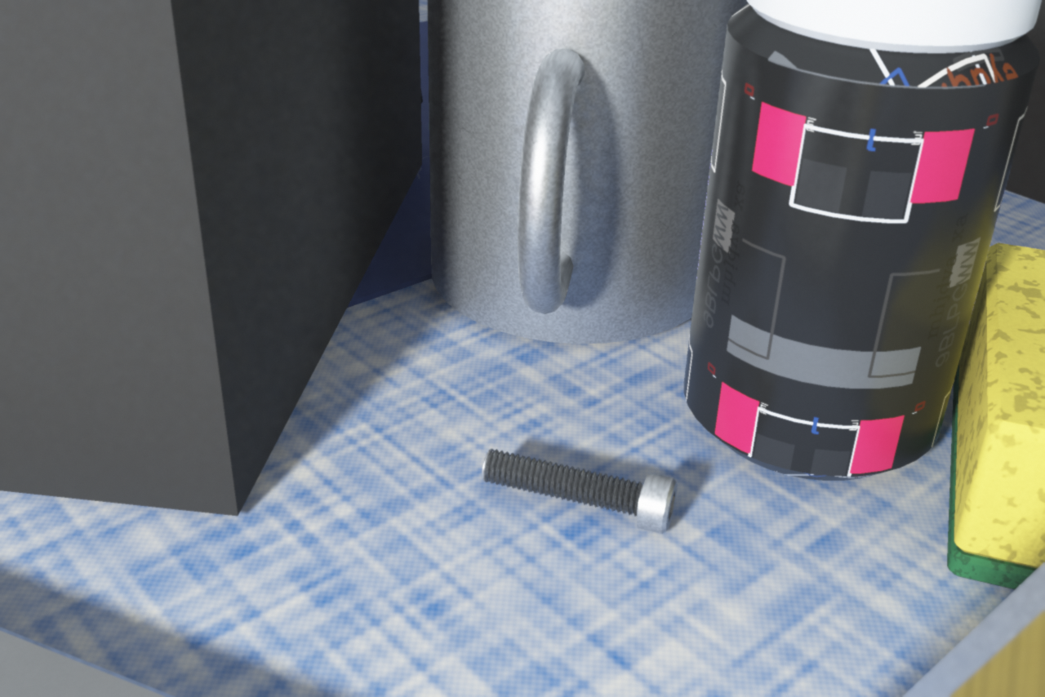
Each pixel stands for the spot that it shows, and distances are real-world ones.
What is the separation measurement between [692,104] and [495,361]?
8.5cm

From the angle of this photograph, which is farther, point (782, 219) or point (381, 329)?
point (381, 329)

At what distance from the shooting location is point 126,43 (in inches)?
7.79

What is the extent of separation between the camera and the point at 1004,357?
0.801 feet

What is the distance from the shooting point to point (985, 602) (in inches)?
9.35

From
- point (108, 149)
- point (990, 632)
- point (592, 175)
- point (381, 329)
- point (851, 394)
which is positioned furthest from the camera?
point (381, 329)

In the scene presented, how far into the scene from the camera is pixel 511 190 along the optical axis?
29.8 cm

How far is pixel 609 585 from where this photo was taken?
0.239 m

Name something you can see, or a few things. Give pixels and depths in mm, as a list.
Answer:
- bolt [587,487]: 253 mm

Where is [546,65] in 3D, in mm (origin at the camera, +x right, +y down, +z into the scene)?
(5, -64, 261)

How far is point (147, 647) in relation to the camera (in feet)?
0.724

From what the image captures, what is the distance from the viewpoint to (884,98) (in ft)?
0.710

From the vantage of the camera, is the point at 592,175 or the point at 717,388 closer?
the point at 717,388

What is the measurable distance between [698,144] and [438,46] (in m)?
0.072

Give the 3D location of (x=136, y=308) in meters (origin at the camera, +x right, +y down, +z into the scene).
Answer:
(-0.075, -0.008, 0.226)

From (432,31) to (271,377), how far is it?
0.335ft

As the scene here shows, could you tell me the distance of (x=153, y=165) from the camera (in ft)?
0.687

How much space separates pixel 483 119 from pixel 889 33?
11.1cm
